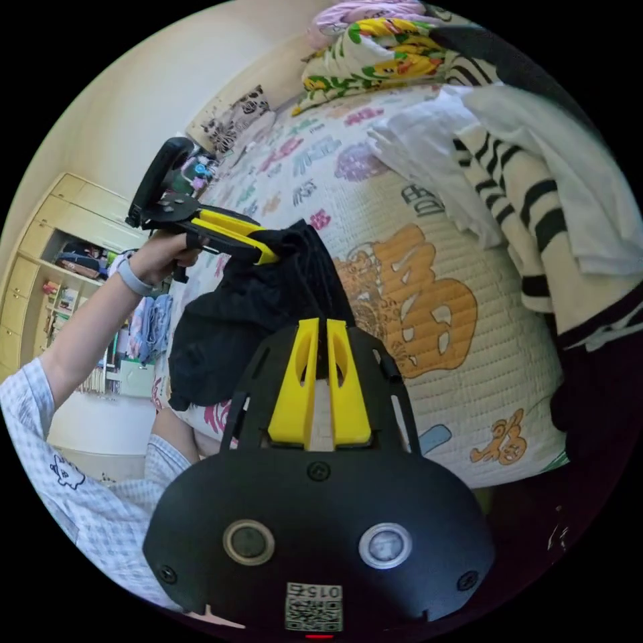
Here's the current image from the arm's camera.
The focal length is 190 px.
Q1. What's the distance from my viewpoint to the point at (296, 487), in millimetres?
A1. 40 millimetres

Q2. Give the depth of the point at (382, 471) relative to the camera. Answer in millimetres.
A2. 43 millimetres

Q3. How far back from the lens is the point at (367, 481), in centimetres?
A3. 4.1 centimetres

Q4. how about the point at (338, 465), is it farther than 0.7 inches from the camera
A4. yes

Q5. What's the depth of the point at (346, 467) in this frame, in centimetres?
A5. 4.5 centimetres

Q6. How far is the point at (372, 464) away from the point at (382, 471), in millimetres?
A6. 4 millimetres

